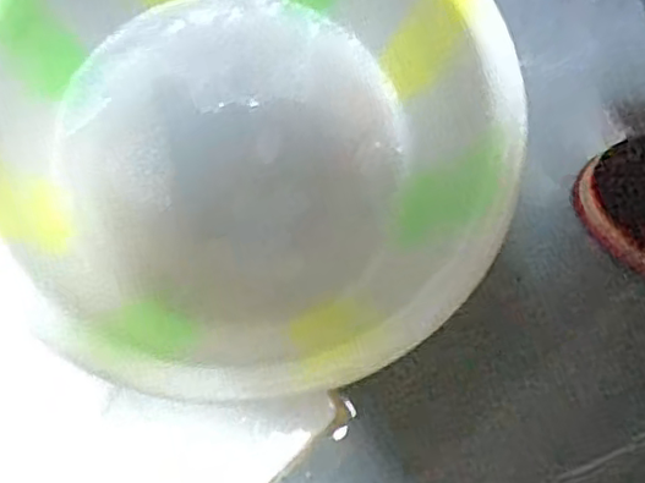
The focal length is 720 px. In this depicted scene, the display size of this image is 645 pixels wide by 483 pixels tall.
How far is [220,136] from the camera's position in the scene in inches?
21.50

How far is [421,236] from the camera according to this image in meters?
0.500

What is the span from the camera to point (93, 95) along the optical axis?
20.61 inches

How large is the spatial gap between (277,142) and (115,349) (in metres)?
0.211

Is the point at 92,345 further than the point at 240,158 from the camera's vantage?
No

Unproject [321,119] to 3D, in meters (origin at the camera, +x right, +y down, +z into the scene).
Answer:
(-0.002, -0.095, 0.554)

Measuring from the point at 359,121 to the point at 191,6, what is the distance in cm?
15.9

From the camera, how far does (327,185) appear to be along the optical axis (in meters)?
0.550

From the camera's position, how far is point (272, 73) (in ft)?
1.822

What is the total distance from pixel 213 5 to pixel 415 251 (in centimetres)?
24.8

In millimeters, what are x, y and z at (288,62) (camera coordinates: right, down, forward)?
(-28, -140, 558)

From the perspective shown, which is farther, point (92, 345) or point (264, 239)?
point (264, 239)

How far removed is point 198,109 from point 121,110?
5.8 centimetres

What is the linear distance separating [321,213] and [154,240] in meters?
0.125

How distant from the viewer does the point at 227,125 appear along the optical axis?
1.795 ft

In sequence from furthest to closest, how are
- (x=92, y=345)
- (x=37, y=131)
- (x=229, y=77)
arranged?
(x=229, y=77), (x=37, y=131), (x=92, y=345)

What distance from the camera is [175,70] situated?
0.542m

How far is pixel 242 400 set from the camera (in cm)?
41.2

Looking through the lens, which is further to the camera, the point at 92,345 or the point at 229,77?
the point at 229,77

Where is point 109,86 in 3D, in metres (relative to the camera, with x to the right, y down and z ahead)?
(-0.160, -0.117, 0.526)

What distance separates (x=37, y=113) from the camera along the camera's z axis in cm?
49.5

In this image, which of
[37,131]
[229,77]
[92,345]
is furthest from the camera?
[229,77]

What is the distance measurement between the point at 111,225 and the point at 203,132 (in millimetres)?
98
